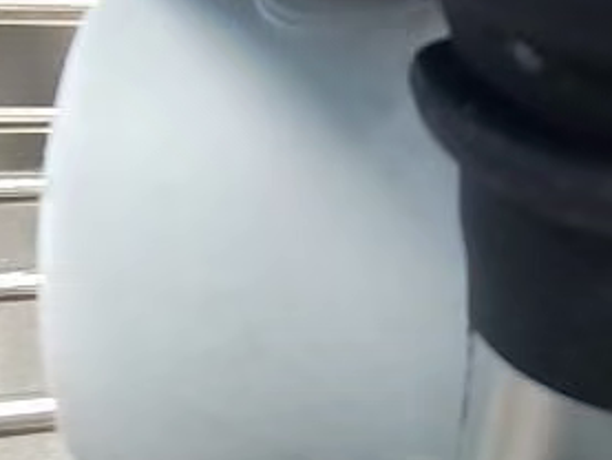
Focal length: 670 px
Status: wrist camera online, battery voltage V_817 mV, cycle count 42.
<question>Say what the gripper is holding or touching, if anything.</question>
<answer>No gripper fingers can be clearly made out, so it isn't possible to tell whether anything is being held or touched.</answer>
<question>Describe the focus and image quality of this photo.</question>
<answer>The photo is soft and blurry, with little fine detail visible.</answer>
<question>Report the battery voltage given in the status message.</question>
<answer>The battery voltage is V_817 mV.</answer>
<question>how much further is the point at (414, 405) than the point at (484, 91) from the cam
Give it in cm.</question>
<answer>~2.7 cm</answer>
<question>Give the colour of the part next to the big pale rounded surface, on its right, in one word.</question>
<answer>Black</answer>
